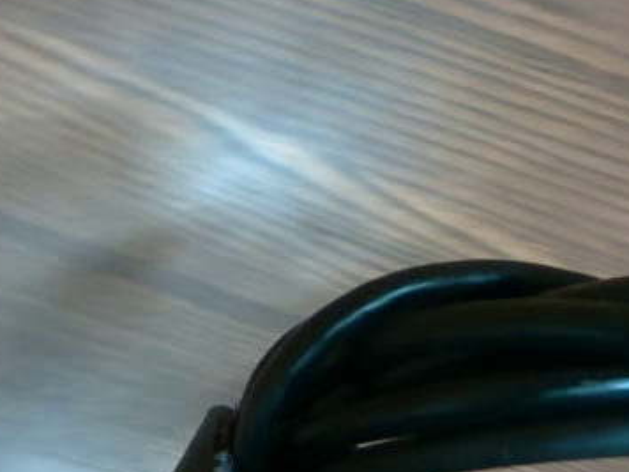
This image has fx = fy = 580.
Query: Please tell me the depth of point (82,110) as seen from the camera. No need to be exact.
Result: Around 230 millimetres
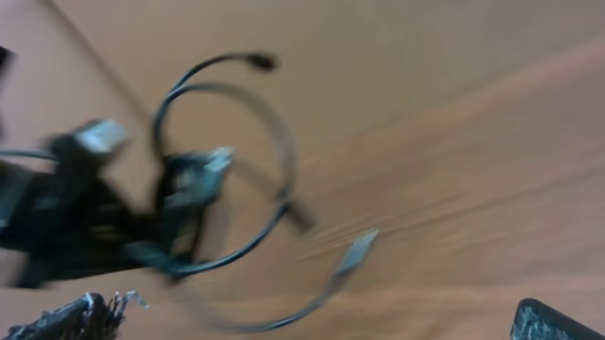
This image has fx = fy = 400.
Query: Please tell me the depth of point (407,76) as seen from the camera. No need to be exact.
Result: Around 648 millimetres
